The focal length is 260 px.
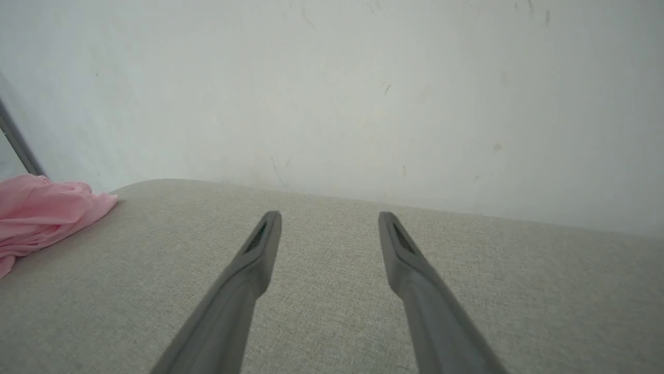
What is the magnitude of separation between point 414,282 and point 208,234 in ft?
0.842

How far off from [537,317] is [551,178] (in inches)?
10.22

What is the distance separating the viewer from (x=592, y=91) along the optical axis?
0.896 ft

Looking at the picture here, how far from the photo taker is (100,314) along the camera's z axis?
18.6 centimetres

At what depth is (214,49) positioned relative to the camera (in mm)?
465

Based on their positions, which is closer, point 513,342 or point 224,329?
point 224,329

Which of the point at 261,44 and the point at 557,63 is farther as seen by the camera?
the point at 261,44

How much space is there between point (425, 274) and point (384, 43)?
1.152ft

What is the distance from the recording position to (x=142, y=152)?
749mm

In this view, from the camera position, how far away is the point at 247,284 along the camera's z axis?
79 millimetres

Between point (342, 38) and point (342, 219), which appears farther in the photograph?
point (342, 38)

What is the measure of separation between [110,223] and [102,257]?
0.304 ft

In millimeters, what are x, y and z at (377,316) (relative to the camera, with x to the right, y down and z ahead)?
(31, 85, 167)

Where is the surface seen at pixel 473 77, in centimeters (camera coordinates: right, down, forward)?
(18.2, -13.8, 31.8)

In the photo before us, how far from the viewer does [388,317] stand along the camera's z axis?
166 mm

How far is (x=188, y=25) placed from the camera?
1.521ft

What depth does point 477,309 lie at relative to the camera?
0.546 ft
